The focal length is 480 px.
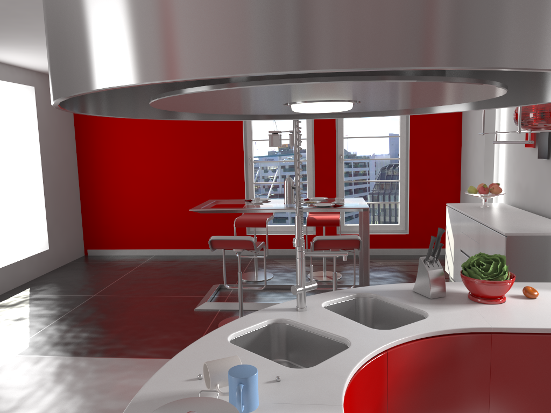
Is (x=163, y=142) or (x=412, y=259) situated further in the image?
(x=163, y=142)

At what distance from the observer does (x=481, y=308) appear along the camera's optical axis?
80.7 inches

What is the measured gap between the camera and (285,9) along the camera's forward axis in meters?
0.31

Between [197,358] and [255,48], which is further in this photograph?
[197,358]

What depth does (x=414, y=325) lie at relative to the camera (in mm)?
1880

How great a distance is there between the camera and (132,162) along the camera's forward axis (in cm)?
697

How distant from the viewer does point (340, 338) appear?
5.88ft

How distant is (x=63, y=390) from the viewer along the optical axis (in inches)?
126

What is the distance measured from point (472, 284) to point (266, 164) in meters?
4.99

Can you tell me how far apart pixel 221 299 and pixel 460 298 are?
126 inches

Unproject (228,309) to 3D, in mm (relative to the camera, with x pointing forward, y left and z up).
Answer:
(4668, 455, -1008)

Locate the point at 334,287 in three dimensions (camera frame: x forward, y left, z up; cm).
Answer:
(412, -51, -70)

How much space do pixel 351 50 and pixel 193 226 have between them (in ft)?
22.4

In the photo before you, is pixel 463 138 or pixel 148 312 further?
pixel 463 138

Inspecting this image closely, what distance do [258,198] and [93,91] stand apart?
4.51 meters

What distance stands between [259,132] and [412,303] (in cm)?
502

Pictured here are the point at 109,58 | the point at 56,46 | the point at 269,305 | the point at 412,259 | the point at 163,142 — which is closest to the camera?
the point at 109,58

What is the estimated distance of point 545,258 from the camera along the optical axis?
3.65m

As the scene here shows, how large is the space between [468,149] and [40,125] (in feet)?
18.2

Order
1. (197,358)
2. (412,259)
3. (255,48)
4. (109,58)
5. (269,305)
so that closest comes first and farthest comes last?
(255,48) → (109,58) → (197,358) → (269,305) → (412,259)

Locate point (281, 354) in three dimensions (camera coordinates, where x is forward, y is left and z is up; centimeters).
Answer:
(201, -2, -62)

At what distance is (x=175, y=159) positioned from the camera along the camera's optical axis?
6.90 metres

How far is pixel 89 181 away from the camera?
708 centimetres
